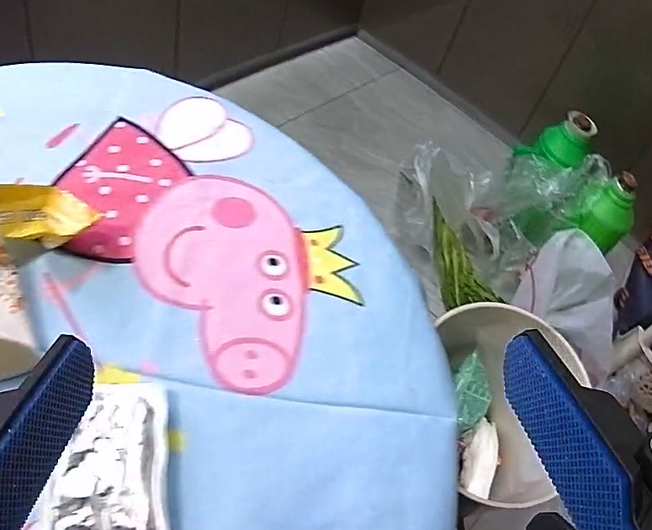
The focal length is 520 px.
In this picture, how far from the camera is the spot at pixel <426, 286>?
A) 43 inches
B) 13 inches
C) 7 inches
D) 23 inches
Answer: A)
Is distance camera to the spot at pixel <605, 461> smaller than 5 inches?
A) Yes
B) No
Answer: A)
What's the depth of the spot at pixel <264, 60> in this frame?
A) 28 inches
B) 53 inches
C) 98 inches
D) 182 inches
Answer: B)
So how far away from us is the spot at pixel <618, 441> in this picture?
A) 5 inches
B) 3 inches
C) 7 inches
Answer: B)
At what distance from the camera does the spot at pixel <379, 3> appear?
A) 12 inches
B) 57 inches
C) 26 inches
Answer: B)
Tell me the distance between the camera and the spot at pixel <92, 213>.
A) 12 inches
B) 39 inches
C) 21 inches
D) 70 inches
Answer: A)
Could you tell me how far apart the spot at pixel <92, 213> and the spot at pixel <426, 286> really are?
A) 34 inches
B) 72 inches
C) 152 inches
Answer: A)
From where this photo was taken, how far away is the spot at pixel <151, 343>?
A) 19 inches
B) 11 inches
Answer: B)
